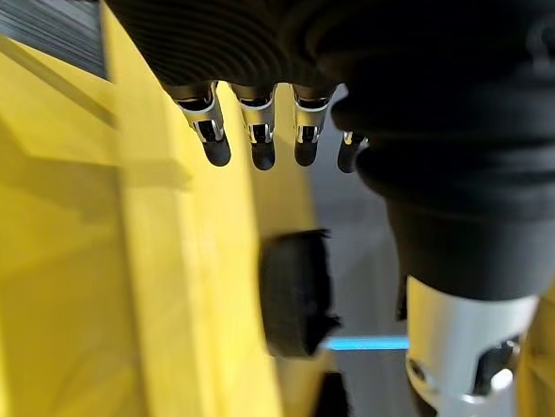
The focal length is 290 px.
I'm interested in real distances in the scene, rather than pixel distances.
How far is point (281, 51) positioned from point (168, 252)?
0.149 m

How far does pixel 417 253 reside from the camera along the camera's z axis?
65 mm

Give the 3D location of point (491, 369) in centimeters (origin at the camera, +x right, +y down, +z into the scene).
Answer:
(5.1, 3.8, 6.7)

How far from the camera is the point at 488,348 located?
0.066 metres

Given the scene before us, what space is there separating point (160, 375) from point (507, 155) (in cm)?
21.0

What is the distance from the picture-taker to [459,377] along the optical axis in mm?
71

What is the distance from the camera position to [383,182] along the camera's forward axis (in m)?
0.062

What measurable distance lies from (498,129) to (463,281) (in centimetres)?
3.1

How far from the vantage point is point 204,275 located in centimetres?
20.5

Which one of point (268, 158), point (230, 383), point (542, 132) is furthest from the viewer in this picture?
point (230, 383)

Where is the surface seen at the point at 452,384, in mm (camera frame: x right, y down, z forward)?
(45, 45, 72)

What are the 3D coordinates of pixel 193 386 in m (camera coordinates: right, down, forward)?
(-0.054, 0.115, 0.183)

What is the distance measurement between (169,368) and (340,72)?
196mm

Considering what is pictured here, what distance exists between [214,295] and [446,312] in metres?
0.175

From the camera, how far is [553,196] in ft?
0.161

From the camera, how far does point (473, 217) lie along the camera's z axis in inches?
2.08

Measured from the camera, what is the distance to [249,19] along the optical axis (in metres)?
0.067

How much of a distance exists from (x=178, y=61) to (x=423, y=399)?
0.117 metres

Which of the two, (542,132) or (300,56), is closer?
(542,132)

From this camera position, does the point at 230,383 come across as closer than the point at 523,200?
No

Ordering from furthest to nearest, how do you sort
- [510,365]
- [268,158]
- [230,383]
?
1. [230,383]
2. [268,158]
3. [510,365]

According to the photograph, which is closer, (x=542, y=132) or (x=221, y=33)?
(x=542, y=132)

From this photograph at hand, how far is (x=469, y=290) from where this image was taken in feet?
0.198
